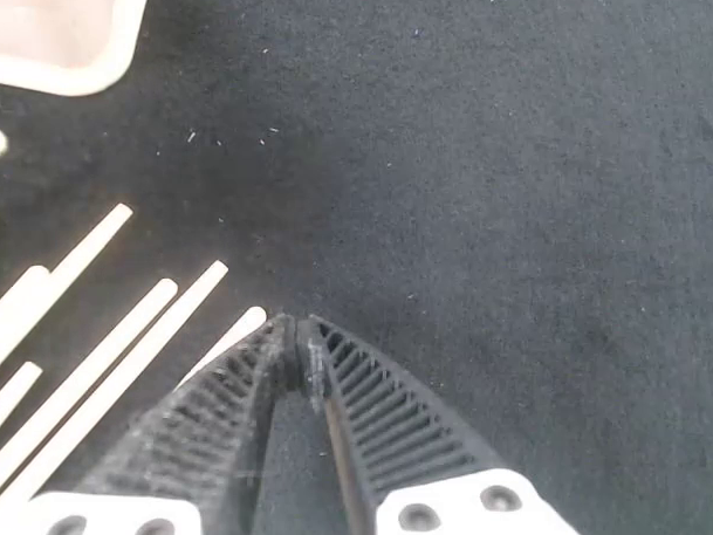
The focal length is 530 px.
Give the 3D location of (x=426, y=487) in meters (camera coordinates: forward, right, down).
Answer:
(0.081, 0.011, 0.033)

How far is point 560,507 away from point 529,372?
0.038 metres

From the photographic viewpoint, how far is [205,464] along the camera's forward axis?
0.088 metres

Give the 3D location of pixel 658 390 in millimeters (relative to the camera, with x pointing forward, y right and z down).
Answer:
(173, 96, 39)

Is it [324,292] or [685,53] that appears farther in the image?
[685,53]

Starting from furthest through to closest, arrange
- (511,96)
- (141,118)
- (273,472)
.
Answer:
(511,96), (141,118), (273,472)

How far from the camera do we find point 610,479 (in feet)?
0.532

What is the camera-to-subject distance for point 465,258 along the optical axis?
0.174 meters

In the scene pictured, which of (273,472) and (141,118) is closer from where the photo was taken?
(273,472)

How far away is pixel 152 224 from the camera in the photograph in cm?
15.8

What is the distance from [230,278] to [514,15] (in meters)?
0.147

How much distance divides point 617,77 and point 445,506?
0.186 metres

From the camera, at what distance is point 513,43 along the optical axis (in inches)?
7.88

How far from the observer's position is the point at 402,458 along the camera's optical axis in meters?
0.090

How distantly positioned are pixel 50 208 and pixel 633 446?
0.620ft

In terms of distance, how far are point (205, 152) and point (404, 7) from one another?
9.3 centimetres

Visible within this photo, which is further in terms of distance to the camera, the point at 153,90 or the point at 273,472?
the point at 153,90

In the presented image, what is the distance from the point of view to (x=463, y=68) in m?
0.193

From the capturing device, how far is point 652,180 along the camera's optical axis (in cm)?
19.4

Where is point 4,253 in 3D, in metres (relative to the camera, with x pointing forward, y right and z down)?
(0.148, -0.099, -0.004)

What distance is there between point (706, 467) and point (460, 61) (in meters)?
0.157

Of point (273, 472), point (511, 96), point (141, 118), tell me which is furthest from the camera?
point (511, 96)

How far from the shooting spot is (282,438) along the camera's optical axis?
148 mm
